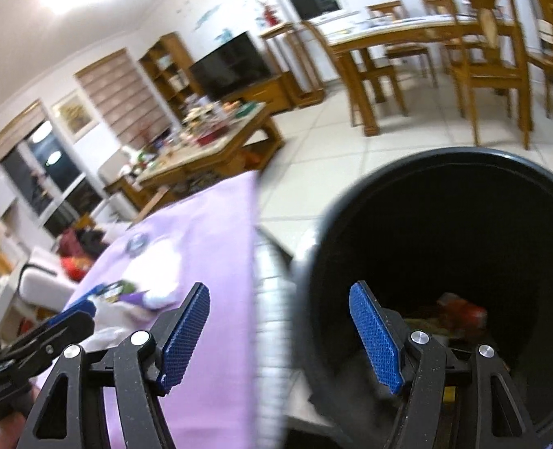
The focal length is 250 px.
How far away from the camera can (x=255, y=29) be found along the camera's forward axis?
2.678m

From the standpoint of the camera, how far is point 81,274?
94.9 centimetres

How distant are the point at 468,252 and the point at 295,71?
3.244 meters

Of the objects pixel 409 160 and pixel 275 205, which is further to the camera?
pixel 275 205

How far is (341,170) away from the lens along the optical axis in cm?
156.4

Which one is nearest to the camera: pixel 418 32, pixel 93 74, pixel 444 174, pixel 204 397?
pixel 204 397

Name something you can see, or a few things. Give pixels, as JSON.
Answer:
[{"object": "black trash bin", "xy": [459, 280]}]

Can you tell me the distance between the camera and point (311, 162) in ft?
5.945

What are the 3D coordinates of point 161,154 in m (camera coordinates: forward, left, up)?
(2.328, 1.176, 0.720)

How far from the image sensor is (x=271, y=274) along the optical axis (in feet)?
0.694

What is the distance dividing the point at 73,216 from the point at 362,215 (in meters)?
3.850

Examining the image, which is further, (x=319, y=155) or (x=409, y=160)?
(x=319, y=155)

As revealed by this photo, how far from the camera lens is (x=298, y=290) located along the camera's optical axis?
17.8 cm

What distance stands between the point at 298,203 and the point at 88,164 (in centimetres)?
326.2

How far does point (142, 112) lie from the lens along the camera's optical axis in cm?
351.0

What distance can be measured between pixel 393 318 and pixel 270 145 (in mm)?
2186

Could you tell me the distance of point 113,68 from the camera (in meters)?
2.939

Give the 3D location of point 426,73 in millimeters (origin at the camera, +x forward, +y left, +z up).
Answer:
(2181, -1757, 1770)
